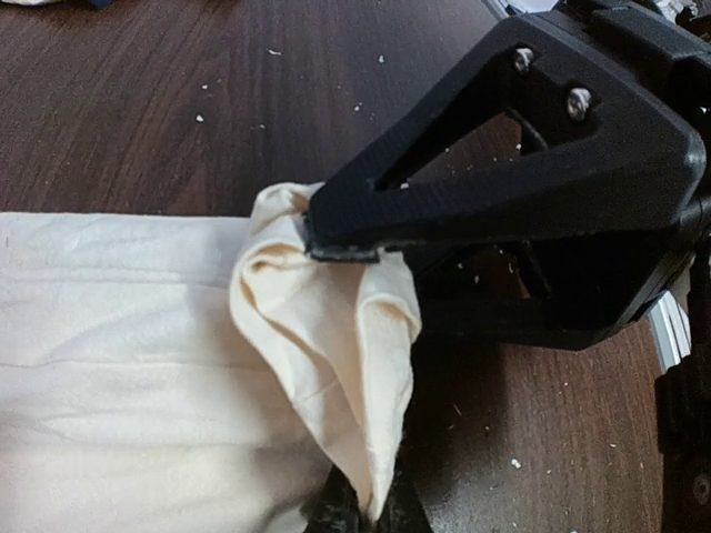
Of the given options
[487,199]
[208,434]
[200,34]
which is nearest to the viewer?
[487,199]

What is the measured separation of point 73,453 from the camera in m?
0.070

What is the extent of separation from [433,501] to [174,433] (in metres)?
0.081

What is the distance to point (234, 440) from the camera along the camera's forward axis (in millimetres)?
88

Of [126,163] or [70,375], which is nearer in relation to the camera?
[70,375]

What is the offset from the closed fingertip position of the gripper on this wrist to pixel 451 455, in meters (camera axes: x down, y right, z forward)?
(0.007, 0.028, 0.020)

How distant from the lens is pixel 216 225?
114mm

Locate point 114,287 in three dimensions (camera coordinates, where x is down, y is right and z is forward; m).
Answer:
(0.003, -0.073, 0.092)

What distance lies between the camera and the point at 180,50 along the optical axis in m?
0.145

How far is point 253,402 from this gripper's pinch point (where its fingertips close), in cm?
3.7

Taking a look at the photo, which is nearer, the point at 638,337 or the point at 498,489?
the point at 498,489

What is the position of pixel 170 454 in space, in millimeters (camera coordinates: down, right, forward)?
(46, -51, 81)

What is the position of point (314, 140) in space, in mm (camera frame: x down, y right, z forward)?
(-58, -21, 149)

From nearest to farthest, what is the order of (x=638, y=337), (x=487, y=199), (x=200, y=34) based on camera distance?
(x=487, y=199) → (x=200, y=34) → (x=638, y=337)

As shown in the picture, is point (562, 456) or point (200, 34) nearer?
point (562, 456)

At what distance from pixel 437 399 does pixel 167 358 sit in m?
0.086

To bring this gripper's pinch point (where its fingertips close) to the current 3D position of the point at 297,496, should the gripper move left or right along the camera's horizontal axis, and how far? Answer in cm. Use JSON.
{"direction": "left", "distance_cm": 2.0}

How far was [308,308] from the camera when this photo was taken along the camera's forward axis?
0.277 feet

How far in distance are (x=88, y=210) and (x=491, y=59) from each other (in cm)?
12.8

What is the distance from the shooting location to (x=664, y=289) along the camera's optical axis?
93 millimetres

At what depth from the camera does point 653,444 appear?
0.158 metres

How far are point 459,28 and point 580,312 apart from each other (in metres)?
0.306

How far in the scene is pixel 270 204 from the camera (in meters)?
0.090

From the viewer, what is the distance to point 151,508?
0.240ft

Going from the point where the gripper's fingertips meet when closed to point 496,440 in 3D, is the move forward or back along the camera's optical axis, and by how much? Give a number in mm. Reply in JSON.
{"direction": "forward", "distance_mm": 29}

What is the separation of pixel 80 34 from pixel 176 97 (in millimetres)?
83

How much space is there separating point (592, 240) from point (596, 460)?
0.112 meters
